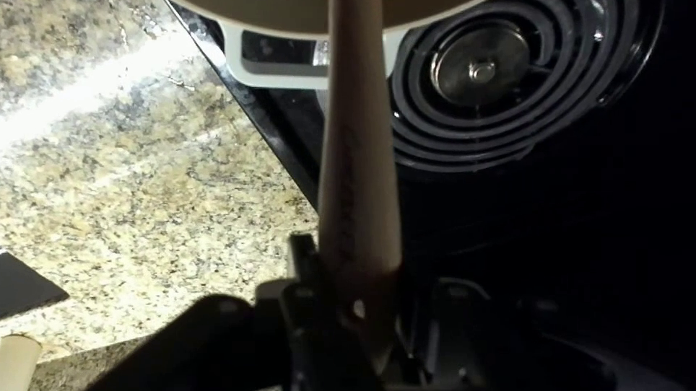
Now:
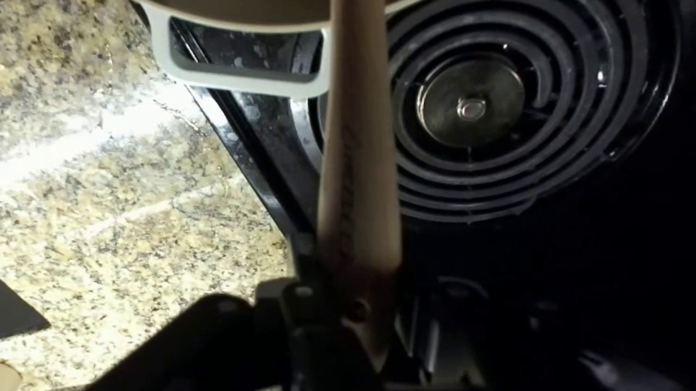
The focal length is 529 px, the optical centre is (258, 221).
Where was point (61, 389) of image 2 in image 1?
[81, 353]
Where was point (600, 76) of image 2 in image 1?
[596, 35]
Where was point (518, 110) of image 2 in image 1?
[523, 69]
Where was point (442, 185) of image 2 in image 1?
[452, 140]
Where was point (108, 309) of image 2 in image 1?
[127, 275]
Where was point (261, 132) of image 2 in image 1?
[283, 104]
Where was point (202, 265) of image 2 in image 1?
[218, 227]
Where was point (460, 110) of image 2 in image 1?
[472, 74]
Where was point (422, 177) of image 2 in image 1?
[435, 134]
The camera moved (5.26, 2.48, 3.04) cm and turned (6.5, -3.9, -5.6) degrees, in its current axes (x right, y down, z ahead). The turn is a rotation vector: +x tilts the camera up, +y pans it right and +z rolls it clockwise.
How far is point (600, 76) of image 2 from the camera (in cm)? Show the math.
In image 1: (596, 35)
Lens distortion: small
Without the rotation = (596, 35) rotated by (-6.5, 3.9, 5.6) degrees = (652, 129)
Shift in y = 129 - 76 = 53 px
Pixels from centre = 129 - 221 = -92 px
Depth = (focal length · move down - pixels from centre · move ahead) / shift = (529 · 2.48 - (-92) · 3.04) / 53 = (1311.92 - (-279.68)) / 53 = 1591.6 / 53 = 30.0 cm
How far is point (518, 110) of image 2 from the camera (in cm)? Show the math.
In image 1: (523, 69)
Lens distortion: small
Without the rotation = (523, 69) rotated by (-6.5, 3.9, 5.6) degrees = (574, 156)
Shift in x = 574 - 518 = 56 px
Pixels from centre = 574 - 258 = 316 px
Depth = (focal length · move right - pixels from centre · move ahead) / shift = (529 · 5.26 - 316 · 3.04) / 56 = (2782.54 - 960.64) / 56 = 1821.9 / 56 = 32.5 cm
